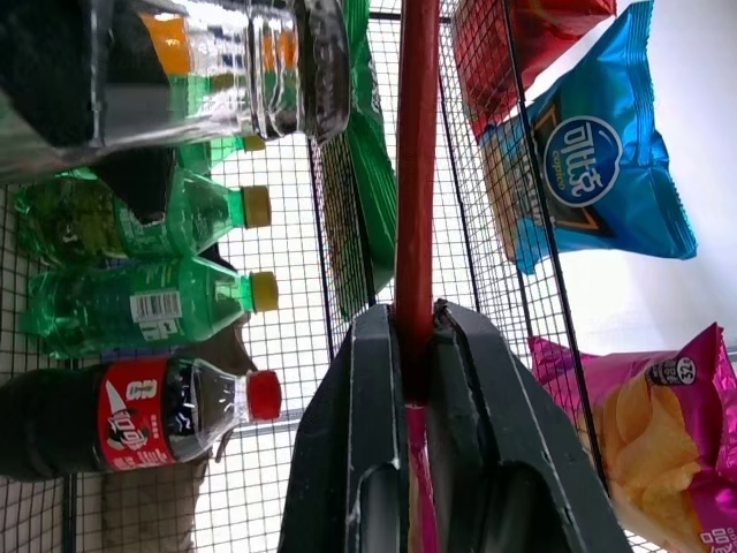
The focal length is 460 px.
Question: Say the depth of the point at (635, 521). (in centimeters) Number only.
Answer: 22.9

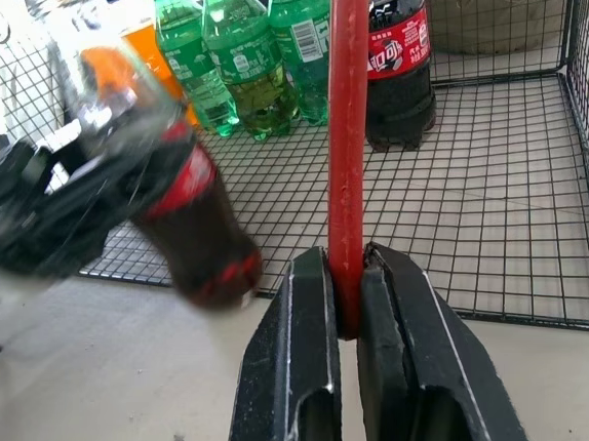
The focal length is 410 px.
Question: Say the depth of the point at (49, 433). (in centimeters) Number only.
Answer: 21.9

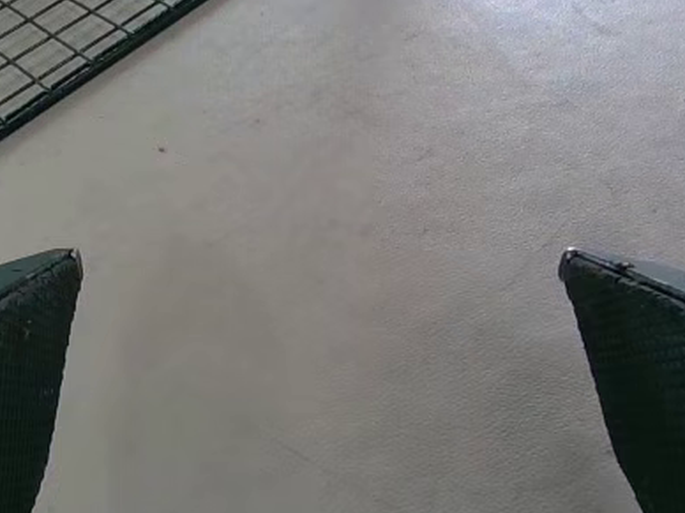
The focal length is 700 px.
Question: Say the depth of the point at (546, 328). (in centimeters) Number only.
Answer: 11.6

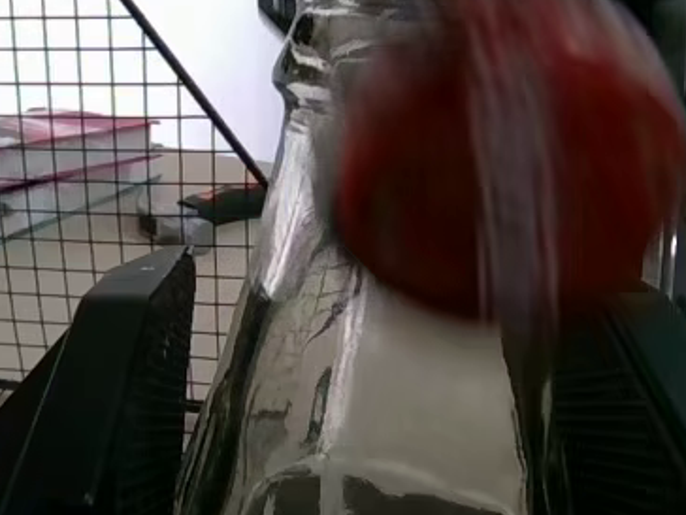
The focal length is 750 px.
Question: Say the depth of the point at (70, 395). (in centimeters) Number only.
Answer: 6.5

